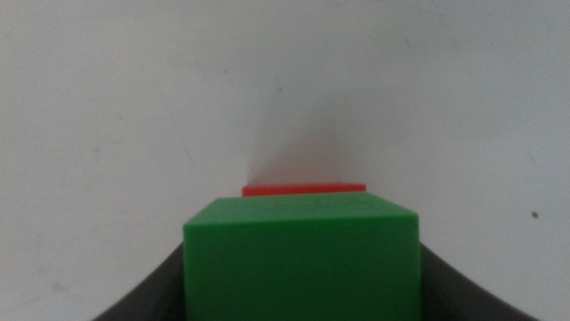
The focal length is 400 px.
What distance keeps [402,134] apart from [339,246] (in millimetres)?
127

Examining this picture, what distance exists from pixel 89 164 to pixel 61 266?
0.051m

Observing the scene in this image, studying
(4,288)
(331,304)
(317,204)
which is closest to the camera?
(331,304)

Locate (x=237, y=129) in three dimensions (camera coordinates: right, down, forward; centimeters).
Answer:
(-2.6, -1.7, 20.3)

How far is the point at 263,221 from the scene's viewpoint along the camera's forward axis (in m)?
0.091

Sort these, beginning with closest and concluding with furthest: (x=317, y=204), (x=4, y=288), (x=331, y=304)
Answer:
(x=331, y=304), (x=317, y=204), (x=4, y=288)

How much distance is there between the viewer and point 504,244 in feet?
0.675

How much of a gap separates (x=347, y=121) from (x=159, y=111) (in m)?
0.095

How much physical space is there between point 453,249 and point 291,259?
143 mm

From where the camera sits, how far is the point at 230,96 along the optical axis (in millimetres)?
204

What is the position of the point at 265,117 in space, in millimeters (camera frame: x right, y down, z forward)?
(-12, -23, 204)

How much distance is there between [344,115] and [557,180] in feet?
0.376

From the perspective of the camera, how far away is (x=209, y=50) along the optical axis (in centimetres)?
20.4

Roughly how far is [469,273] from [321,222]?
0.480 ft

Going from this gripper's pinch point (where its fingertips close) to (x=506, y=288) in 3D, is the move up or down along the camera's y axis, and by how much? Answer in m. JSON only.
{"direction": "down", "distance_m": 0.035}

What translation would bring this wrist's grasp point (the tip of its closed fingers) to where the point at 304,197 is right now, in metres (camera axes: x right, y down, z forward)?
(0.002, -0.014, 0.049)

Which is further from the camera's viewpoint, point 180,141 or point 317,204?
point 180,141

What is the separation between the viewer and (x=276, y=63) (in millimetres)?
205

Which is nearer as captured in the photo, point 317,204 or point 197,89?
point 317,204

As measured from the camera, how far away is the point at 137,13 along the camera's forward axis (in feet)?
0.670

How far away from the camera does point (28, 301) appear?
0.196m

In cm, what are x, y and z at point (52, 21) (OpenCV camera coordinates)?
(-11.8, -7.1, 20.3)

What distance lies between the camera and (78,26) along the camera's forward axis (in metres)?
0.203

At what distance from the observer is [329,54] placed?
20.7 centimetres

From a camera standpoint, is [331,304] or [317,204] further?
[317,204]

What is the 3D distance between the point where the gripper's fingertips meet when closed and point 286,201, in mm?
29

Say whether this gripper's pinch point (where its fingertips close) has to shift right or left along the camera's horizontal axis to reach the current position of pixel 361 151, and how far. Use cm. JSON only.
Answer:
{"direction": "right", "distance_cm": 3.3}
